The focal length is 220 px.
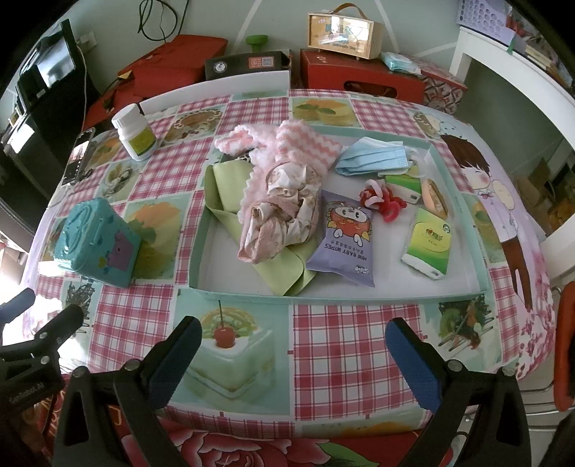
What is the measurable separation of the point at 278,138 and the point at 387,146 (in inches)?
4.96

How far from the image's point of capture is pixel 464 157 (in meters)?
0.280

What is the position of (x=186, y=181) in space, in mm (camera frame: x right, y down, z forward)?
(-142, -96, 263)

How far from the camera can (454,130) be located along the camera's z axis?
1.028 ft

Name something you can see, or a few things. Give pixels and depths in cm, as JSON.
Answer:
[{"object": "blue mask", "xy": [373, 156], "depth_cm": 21.9}, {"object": "shallow tray", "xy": [377, 287], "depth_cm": 19.1}, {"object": "green cloth", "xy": [230, 204], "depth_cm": 20.5}, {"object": "table", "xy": [323, 345], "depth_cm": 17.3}, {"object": "pink cloth", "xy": [287, 151], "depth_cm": 18.7}, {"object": "wipes pack", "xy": [344, 236], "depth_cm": 19.1}]

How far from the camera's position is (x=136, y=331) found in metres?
0.178

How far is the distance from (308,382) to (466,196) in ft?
1.051

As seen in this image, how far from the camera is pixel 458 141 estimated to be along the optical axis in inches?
11.80

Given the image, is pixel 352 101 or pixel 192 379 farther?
pixel 352 101

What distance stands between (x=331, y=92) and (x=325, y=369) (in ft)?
1.584

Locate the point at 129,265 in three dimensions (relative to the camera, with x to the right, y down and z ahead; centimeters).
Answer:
(-18.3, 1.4, 19.9)

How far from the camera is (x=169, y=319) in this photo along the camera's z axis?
18.5cm

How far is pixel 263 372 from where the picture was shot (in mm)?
163

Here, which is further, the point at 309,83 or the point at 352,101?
the point at 309,83

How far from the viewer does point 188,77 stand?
0.357 metres

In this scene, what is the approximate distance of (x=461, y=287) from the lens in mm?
185

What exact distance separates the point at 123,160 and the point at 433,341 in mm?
548

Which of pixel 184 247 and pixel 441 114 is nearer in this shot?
pixel 184 247
